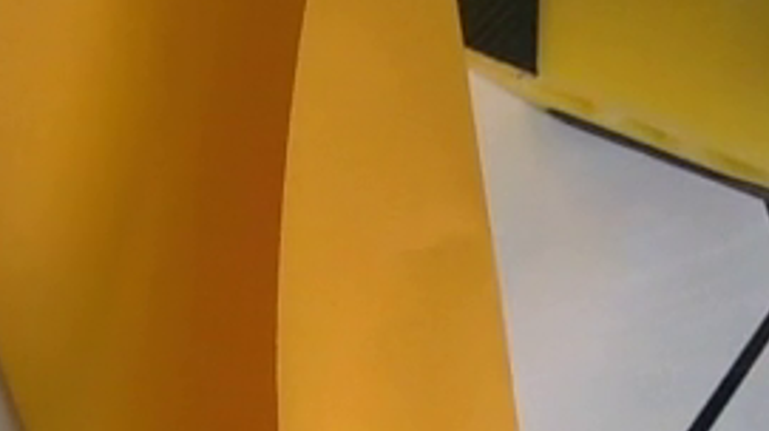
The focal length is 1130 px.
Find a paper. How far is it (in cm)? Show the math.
Position in the image: (188, 106)
Endpoints: (6, 382), (484, 210)
Apparent size = sqrt((484 - 6)**2 + (382 - 210)**2) = 508 px
Real size ~ 4.9 cm
Depth = focal length * real size / apparent size = 1130 * 4.9 / 508 = 10.9 cm
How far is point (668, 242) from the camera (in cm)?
17.9
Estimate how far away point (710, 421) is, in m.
0.182
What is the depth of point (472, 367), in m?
0.108
